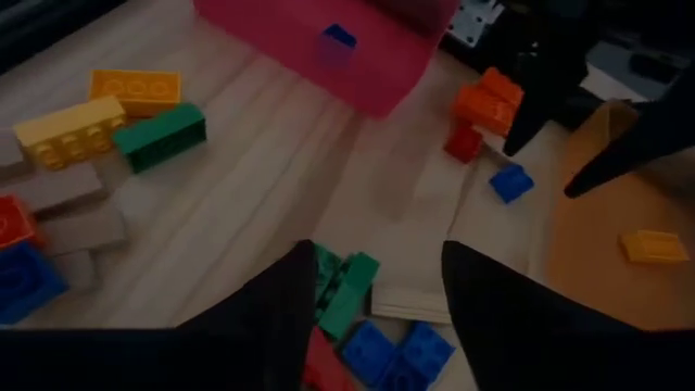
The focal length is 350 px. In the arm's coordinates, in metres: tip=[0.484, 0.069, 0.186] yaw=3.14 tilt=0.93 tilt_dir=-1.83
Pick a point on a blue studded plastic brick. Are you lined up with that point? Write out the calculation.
Blue studded plastic brick: at (367, 351)
Going straight down, the gripper lands at: (286, 344)
Error right in the picture: about 0.055 m
Error up in the picture: about -0.005 m
Picture right, in the arm's axes = (cos(yaw), sin(yaw)) = (cos(3.14), sin(3.14)) = (-1.000, 0.002)
Picture up, in the arm's axes = (-sin(yaw), cos(yaw)) = (-0.002, -1.000)
Move = error right * picture right + error up * picture up = 0.055 * (-1.000, 0.002) + (-0.005) * (-0.002, -1.000) = (-0.055, 0.005) m
Target = tip + move = (0.484, 0.069) + (-0.055, 0.005) = (0.429, 0.074) m
Distance to move = sqrt((-0.055)^2 + 0.005^2) = 0.055 m
Lined up (within 0.02 m)? 0.055 >= 0.02, so no
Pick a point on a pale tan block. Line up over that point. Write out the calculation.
Pale tan block: at (73, 264)
Going straight down, the gripper lands at: (286, 344)
Error right in the picture: about -0.143 m
Error up in the picture: about 0.039 m
Picture right, in the arm's axes = (cos(yaw), sin(yaw)) = (cos(3.14), sin(3.14)) = (-1.000, 0.002)
Picture up, in the arm's axes = (-sin(yaw), cos(yaw)) = (-0.002, -1.000)
Move = error right * picture right + error up * picture up = -0.143 * (-1.000, 0.002) + 0.039 * (-0.002, -1.000) = (0.143, -0.039) m
Target = tip + move = (0.484, 0.069) + (0.143, -0.039) = (0.627, 0.030) m
Distance to move = sqrt(0.143^2 + (-0.039)^2) = 0.148 m
Lined up before moving (within 0.02 m)? 0.148 >= 0.02, so no
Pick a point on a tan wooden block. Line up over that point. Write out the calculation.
Tan wooden block: at (92, 229)
Going straight down, the gripper lands at: (286, 344)
Error right in the picture: about -0.140 m
Error up in the picture: about 0.064 m
Picture right, in the arm's axes = (cos(yaw), sin(yaw)) = (cos(3.14), sin(3.14)) = (-1.000, 0.002)
Picture up, in the arm's axes = (-sin(yaw), cos(yaw)) = (-0.002, -1.000)
Move = error right * picture right + error up * picture up = -0.140 * (-1.000, 0.002) + 0.064 * (-0.002, -1.000) = (0.140, -0.064) m
Target = tip + move = (0.484, 0.069) + (0.140, -0.064) = (0.624, 0.005) m
Distance to move = sqrt(0.140^2 + (-0.064)^2) = 0.154 m
Lined up before moving (within 0.02 m)? 0.154 >= 0.02, so no
